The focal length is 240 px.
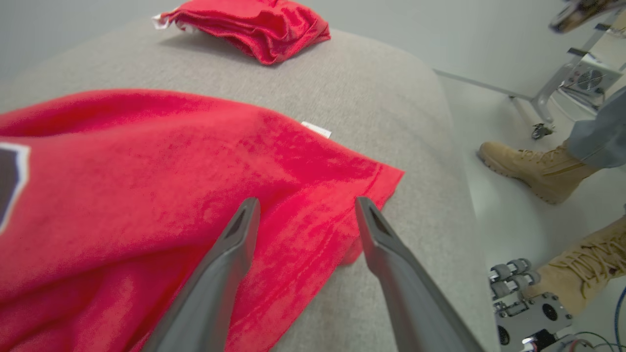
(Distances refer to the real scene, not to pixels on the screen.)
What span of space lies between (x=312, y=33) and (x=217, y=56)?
0.12 metres

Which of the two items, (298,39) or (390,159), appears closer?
(390,159)

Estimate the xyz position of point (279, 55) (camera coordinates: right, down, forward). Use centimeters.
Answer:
(-3.8, -15.4, 27.6)

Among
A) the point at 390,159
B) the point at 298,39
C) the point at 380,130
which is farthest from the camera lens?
the point at 298,39

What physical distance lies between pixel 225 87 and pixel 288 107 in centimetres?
6.9

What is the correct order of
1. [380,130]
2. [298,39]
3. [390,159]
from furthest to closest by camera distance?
1. [298,39]
2. [380,130]
3. [390,159]

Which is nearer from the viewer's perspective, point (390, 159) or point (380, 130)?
point (390, 159)

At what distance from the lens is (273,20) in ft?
0.84

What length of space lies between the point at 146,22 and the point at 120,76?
171 mm

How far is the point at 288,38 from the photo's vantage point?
273mm

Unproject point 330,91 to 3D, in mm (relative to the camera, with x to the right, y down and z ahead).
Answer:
(20, -106, 262)

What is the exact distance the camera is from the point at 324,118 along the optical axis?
22.6cm

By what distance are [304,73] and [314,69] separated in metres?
0.02

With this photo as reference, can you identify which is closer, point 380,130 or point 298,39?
point 380,130

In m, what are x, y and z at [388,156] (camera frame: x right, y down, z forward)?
(0.064, -0.027, 0.204)

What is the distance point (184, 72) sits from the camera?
0.799 feet

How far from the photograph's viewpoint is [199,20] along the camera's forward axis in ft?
0.81

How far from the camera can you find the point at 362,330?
0.399ft

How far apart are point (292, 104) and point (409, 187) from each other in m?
0.13

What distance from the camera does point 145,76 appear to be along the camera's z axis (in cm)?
22.6

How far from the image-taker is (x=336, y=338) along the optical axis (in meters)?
0.12

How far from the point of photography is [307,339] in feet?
0.37

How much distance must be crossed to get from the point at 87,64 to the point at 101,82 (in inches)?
1.82
